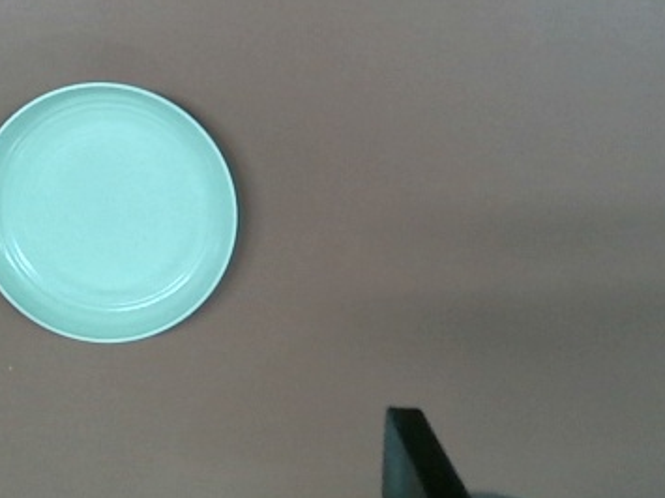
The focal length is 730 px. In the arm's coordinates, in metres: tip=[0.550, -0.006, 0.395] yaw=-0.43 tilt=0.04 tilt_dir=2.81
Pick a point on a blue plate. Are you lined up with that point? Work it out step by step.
Blue plate: at (102, 193)
Spot straight below the gripper: (225, 180)
Error right in the image ~ -0.095 m
Error up in the image ~ -0.013 m
Image right, in the arm's axes = (cos(yaw), sin(yaw)) = (cos(-0.43), sin(-0.43)) = (0.909, -0.417)
Image up, in the arm's axes = (-sin(yaw), cos(yaw)) = (0.417, 0.909)
Move = error right * image right + error up * image up = -0.095 * (0.909, -0.417) + (-0.013) * (0.417, 0.909) = (-0.092, 0.028) m
Goal = tip + move = (0.550, -0.006) + (-0.092, 0.028) = (0.458, 0.022) m
Distance to move = sqrt((-0.092)**2 + 0.028**2) = 0.096 m
Lined up (within 0.02 m)? 0.096 >= 0.02, so no
